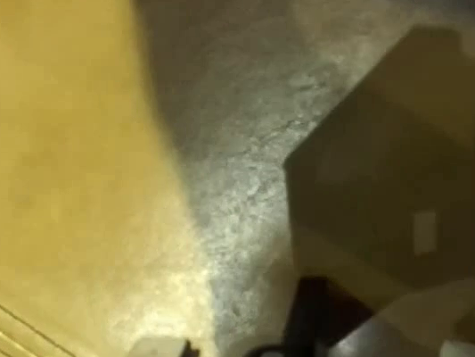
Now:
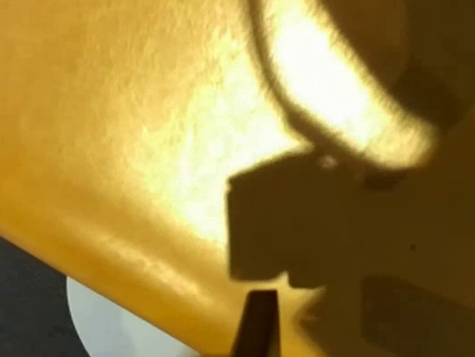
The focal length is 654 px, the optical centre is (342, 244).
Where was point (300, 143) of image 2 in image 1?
out of view
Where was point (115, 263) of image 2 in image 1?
out of view
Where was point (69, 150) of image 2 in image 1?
out of view
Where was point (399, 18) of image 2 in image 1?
out of view
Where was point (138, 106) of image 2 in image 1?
out of view
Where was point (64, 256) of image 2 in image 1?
out of view
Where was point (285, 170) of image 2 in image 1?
out of view
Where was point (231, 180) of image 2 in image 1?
out of view
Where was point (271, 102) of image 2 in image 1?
out of view
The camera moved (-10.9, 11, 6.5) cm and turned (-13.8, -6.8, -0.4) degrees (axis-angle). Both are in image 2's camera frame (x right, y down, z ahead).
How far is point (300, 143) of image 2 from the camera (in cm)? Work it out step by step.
In image 1: out of view, so can't triangulate
Estimated depth ≈ 18.4 cm
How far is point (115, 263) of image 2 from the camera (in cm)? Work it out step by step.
In image 1: out of view, so can't triangulate
Estimated depth ≈ 21.3 cm
